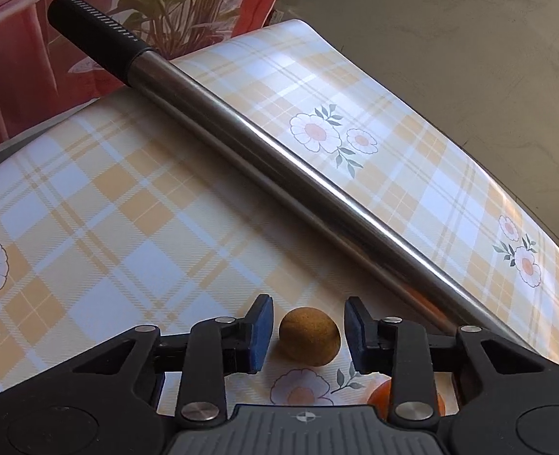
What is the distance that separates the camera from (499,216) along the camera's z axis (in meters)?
0.28

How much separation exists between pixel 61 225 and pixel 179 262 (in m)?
0.07

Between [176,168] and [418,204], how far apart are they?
170mm

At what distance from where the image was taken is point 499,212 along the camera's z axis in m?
0.29

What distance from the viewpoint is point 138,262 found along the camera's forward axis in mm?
168

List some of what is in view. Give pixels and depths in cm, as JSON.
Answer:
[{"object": "checked desk", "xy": [95, 206], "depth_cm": 17.4}, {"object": "mandarin", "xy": [379, 395], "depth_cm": 16.0}, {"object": "small brown fruit", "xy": [310, 336], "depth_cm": 14.9}, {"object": "metal pole", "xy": [294, 181], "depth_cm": 19.5}]

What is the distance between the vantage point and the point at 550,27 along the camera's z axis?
77.0cm

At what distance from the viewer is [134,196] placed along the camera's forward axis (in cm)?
18.4

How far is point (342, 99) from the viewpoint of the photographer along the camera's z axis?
295 millimetres

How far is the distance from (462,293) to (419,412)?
0.14 meters

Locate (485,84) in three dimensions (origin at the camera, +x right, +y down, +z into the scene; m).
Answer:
(0.701, -0.490, 1.033)

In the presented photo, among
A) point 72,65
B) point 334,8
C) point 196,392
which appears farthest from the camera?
point 334,8

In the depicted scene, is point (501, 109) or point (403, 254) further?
point (501, 109)

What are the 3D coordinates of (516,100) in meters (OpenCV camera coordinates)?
(0.803, -0.434, 0.992)

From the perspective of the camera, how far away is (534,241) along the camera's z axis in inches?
11.30

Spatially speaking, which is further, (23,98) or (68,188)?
(23,98)

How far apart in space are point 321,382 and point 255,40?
0.29 meters

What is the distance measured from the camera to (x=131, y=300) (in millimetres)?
157
